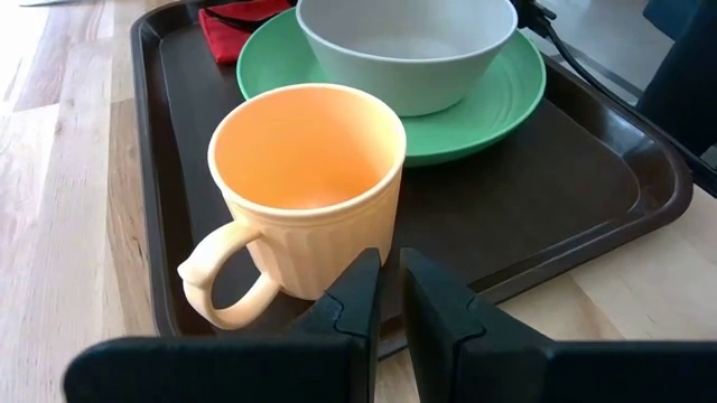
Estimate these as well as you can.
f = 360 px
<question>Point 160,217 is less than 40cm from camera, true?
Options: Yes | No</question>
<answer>Yes</answer>
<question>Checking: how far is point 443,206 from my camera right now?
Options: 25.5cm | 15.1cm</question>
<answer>25.5cm</answer>
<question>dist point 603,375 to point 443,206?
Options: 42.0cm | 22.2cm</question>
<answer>22.2cm</answer>
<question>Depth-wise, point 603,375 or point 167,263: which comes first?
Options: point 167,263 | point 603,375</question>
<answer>point 603,375</answer>
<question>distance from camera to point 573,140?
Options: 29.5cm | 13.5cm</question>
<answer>29.5cm</answer>
